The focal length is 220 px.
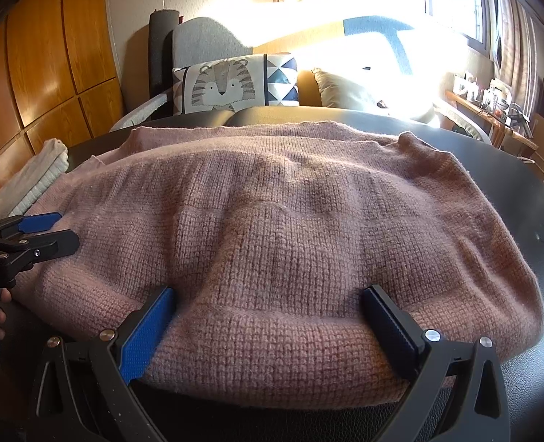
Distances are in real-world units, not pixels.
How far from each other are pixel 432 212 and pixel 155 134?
297 mm

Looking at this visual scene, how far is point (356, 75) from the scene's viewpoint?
674 millimetres

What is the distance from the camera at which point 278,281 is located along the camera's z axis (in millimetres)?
100

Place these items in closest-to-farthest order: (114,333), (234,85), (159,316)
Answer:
1. (114,333)
2. (159,316)
3. (234,85)

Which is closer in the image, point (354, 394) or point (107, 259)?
point (354, 394)

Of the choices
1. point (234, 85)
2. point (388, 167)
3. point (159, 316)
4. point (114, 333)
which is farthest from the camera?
point (234, 85)

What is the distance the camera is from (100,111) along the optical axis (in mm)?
893

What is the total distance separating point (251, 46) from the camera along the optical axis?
750 millimetres

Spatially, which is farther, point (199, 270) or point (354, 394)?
point (199, 270)

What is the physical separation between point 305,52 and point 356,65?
222 mm

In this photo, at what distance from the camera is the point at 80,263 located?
110mm

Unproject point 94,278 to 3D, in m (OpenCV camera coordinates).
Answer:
(-0.110, 0.036, 0.103)

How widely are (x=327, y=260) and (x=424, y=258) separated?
0.193 feet

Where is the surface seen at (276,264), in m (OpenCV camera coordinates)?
(0.002, 0.020, 0.103)

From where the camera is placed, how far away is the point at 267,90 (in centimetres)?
74.3

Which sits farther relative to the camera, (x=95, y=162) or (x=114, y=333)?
(x=95, y=162)

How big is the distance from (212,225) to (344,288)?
0.261 ft

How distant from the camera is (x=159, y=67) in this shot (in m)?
0.826

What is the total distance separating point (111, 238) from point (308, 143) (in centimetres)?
17.3

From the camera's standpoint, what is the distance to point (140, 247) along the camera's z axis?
119 millimetres

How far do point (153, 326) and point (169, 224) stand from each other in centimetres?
6.7

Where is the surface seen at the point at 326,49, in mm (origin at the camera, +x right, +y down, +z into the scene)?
(235, -731, 725)

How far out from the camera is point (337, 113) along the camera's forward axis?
14.93 inches
